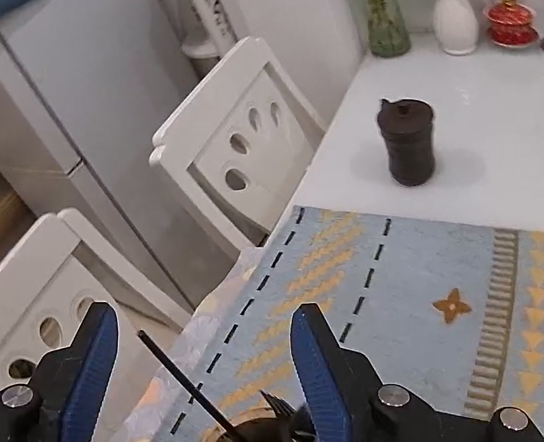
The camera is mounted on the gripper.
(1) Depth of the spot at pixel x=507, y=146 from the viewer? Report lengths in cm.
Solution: 56.6 cm
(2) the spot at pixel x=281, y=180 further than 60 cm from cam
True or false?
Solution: True
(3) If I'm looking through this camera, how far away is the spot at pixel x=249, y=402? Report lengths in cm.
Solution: 41.5 cm
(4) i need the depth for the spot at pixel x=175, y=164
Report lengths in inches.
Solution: 22.7 in
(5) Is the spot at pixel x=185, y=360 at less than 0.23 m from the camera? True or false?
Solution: False
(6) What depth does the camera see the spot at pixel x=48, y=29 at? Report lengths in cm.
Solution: 81.4 cm
